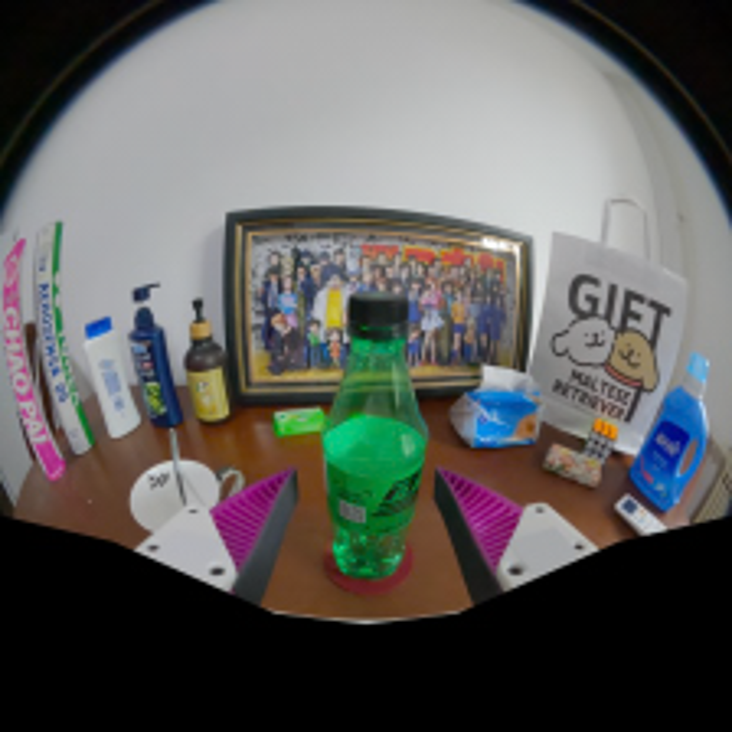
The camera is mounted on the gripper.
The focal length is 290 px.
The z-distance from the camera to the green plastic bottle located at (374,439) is 14.4 centimeters.
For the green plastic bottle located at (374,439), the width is 5.7 centimeters.
